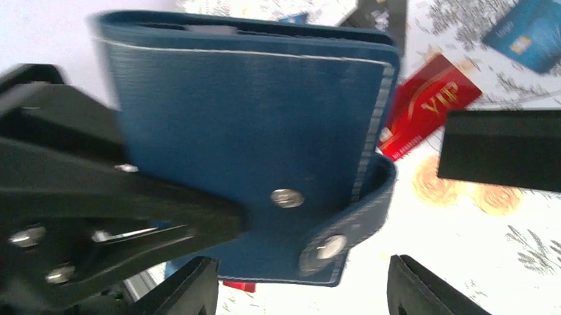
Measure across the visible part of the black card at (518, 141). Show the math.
Actual size ~ 5.3 cm
Endpoints: (513, 186), (523, 109)
Size in the image = sqrt((523 - 513)**2 + (186 - 109)**2) = 78 px
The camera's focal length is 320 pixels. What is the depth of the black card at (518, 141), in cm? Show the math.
Distance from the camera = focal length * actual size / size in the image = 320 * 5.3 / 78 = 21.7 cm
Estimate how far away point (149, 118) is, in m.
0.085
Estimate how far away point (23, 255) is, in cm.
9.9
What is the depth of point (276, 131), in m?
0.087
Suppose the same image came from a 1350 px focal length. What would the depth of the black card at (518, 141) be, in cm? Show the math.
Distance from the camera = focal length * actual size / size in the image = 1350 * 5.3 / 78 = 91.7 cm
